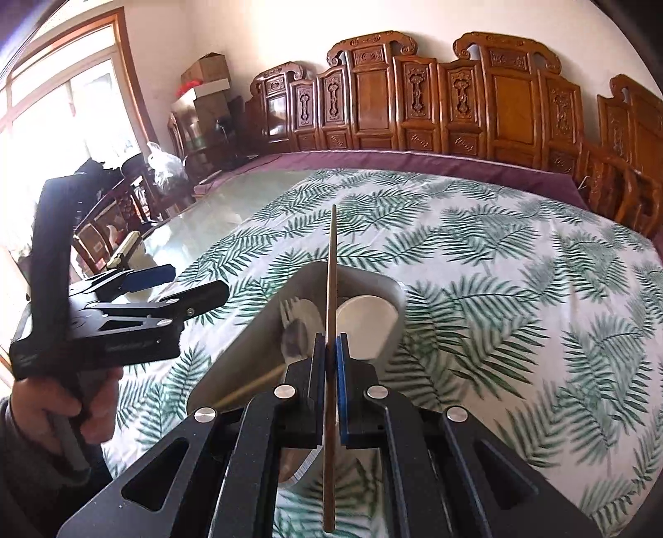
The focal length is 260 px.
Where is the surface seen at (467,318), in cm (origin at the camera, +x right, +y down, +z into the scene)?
(14.5, 4.1, 24.1)

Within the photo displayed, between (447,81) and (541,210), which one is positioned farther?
(447,81)

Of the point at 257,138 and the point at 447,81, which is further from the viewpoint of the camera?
the point at 257,138

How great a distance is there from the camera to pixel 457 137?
91.1 cm

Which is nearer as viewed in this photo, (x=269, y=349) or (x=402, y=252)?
(x=269, y=349)

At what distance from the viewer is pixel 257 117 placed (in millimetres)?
1525

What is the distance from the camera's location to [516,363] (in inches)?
7.40

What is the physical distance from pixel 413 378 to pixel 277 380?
0.125 m

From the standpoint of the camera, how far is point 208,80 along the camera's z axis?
4.378 ft

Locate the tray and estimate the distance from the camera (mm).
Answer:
[373, 286], 252 mm

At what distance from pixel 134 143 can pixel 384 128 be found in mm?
2109

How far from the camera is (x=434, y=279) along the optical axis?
0.962ft

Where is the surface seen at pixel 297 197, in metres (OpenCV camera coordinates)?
(-0.076, -0.190, 0.569)

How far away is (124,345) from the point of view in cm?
9.5

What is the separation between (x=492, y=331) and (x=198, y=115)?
2.007 m

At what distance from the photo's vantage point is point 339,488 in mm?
149

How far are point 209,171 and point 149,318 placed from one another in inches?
69.55

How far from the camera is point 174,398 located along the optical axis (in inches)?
9.14

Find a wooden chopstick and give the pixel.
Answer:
(331, 269)
